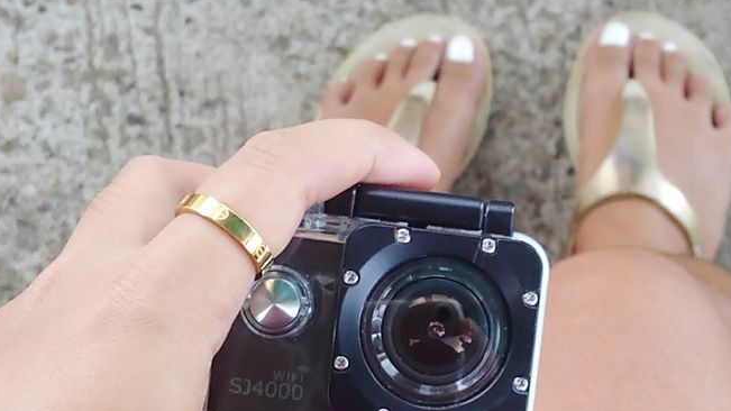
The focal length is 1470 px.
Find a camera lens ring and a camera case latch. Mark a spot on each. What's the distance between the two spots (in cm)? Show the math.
Camera lens ring: pixel (436, 330), depth ≈ 28.4 cm
Camera case latch: pixel (426, 210), depth ≈ 28.4 cm
Difference across the image ≈ 2.3 cm
Depth difference = 28.4 − 28.4 = 0.0 cm
Straight-line distance = √(difference across the image² + depth difference²) = √(2.3² + 0.0²) = 2.3 cm
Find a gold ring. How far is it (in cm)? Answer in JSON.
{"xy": [230, 227], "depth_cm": 26.3}
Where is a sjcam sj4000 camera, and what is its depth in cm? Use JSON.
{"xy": [387, 346], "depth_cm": 28.4}
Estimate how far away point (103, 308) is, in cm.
25.9
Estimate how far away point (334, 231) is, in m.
0.284
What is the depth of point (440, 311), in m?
0.284
